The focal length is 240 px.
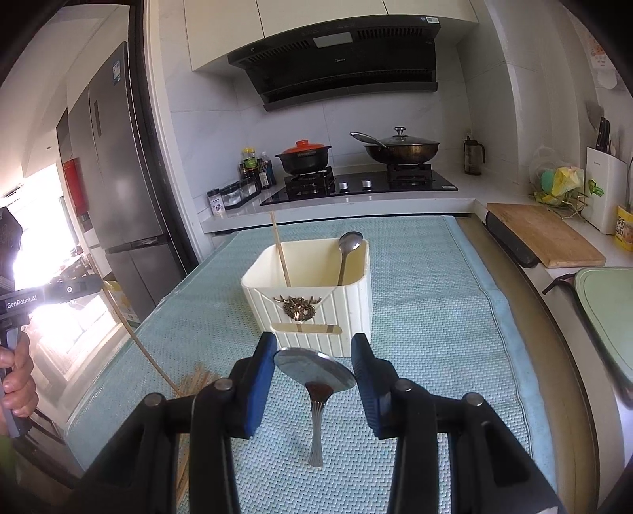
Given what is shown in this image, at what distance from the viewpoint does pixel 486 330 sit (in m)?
0.295

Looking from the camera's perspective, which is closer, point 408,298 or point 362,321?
point 362,321

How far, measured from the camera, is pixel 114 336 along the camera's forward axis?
1.856m

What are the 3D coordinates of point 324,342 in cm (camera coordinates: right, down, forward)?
(1.6, 9.1, 31.2)

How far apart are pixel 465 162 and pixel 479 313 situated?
96.8cm

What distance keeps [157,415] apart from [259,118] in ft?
4.699

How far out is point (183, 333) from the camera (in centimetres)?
42.8

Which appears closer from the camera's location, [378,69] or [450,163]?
[378,69]

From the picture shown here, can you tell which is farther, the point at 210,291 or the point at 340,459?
the point at 210,291

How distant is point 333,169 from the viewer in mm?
1214

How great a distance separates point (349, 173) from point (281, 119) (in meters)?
0.478

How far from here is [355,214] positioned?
0.744m

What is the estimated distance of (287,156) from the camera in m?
0.930

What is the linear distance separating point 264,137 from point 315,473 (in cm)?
141.9

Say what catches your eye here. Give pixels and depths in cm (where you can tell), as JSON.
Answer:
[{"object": "lidded wok", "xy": [400, 150], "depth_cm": 75.3}, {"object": "gas hob", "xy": [356, 186], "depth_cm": 88.0}, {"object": "red-lidded pot", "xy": [303, 156], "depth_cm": 91.1}, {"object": "wooden cutting board", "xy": [542, 233]}, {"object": "holder", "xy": [309, 305], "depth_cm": 27.7}, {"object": "fridge", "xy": [119, 178], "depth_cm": 83.1}]

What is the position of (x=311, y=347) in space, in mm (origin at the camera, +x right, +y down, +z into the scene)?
(-2, 101, 323)

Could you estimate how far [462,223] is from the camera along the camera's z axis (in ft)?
2.002

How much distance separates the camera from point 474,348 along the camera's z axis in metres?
0.278
